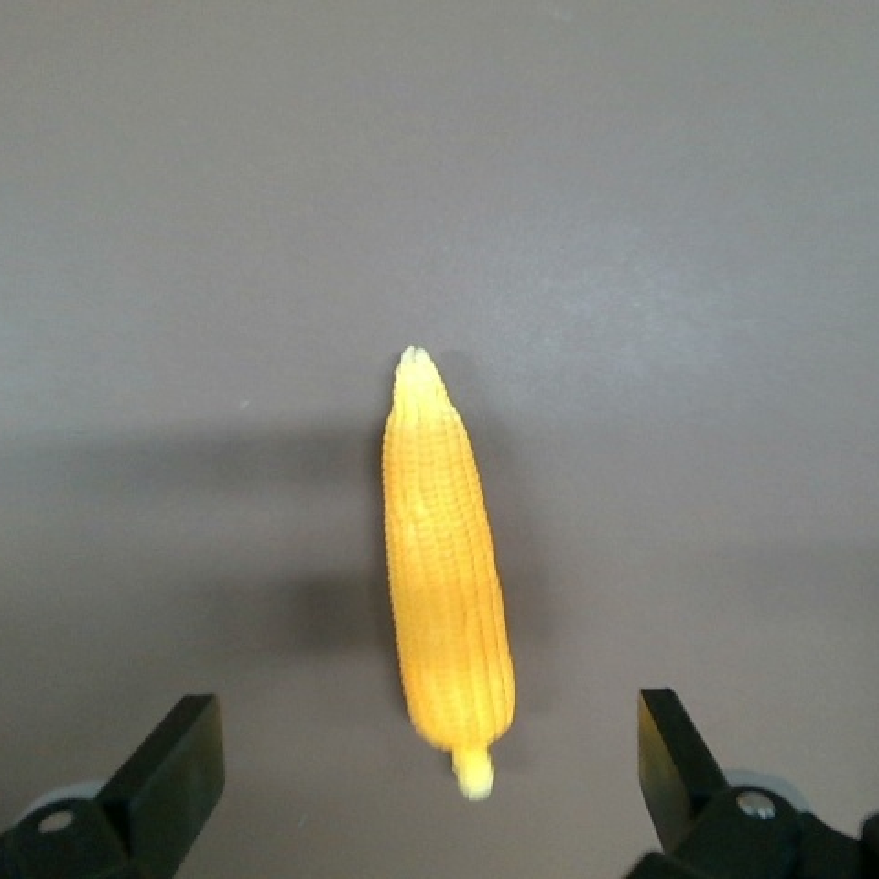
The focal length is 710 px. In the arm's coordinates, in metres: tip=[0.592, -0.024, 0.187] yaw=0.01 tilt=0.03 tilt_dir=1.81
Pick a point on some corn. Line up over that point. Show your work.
Corn: pixel (444, 563)
Going straight down, the gripper lands at: (452, 558)
Error right in the image ≈ -0.004 m
Error up in the image ≈ -0.002 m
Image right, in the arm's axes = (cos(yaw), sin(yaw)) = (cos(0.01), sin(0.01)) = (1.000, 0.010)
Image up, in the arm's axes = (-sin(yaw), cos(yaw)) = (-0.010, 1.000)
Move = error right × image right + error up × image up = -0.004 × (1.000, 0.010) + (-0.002) × (-0.010, 1.000) = (-0.004, -0.002) m
New position = tip + move = (0.592, -0.024) + (-0.004, -0.002) = (0.588, -0.026) m
Length of the move = √((-0.004)² + (-0.002)²) = 0.004 m
Lined up before the move (within 0.02 m)? 0.004 < 0.02, so yes
